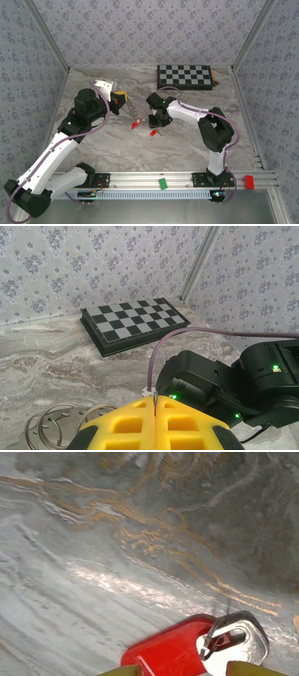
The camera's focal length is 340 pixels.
- the loose key @ (168, 655) depth value: 0.133 metres.
- the spot at pixel (294, 453)/the spot at pixel (24, 499) farther from lens: The spot at pixel (24, 499).
- depth to the spot at pixel (263, 607): 0.117 metres.
- the spot at pixel (68, 505) observed depth: 0.127 metres.
- the loose key @ (168, 655) to the spot at pixel (29, 473) straight line: 0.086 metres.
